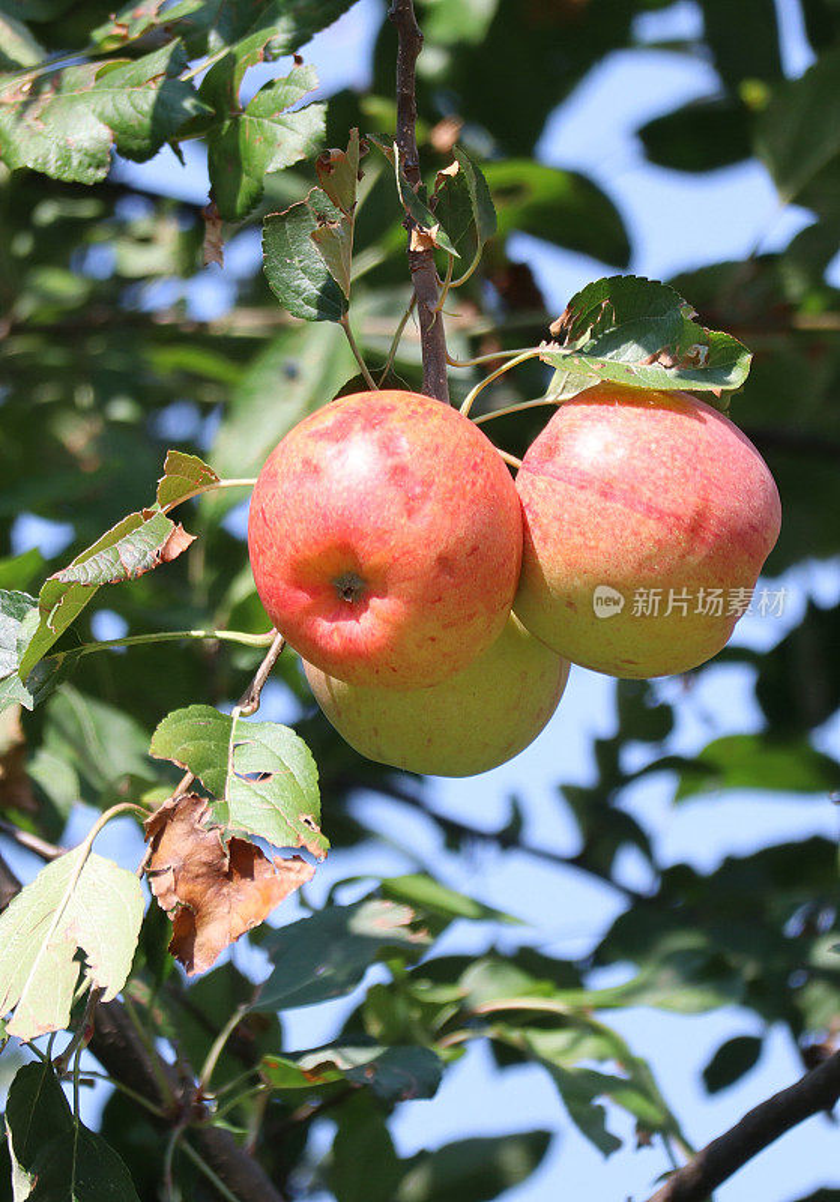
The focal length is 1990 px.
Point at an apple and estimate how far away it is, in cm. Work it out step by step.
Location: (386, 538)
Edge pixels: (365, 394), (407, 685)
Span in the image = sqrt((407 - 365)^2 + (685 - 394)^2) = 294 px
Physical span ≈ 7.5 cm
Depth = focal length * physical span / span in the image = 1990 * 7.5 / 294 = 50.8 cm
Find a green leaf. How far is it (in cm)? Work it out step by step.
Location: (640, 343)
Edge pixels: (552, 328), (750, 361)
Span in the image = sqrt((750 - 552)^2 + (361 - 328)^2) = 201 px
Physical span ≈ 5.4 cm
Depth = focal length * physical span / span in the image = 1990 * 5.4 / 201 = 53.5 cm
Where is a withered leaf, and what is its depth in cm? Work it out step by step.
Location: (212, 881)
Edge pixels: (160, 809), (248, 929)
Span in the image = sqrt((248 - 160)^2 + (929 - 809)^2) = 149 px
Physical span ≈ 3.9 cm
Depth = focal length * physical span / span in the image = 1990 * 3.9 / 149 = 52.1 cm
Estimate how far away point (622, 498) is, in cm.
52.3
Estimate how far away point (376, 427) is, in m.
0.507
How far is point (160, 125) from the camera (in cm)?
57.0
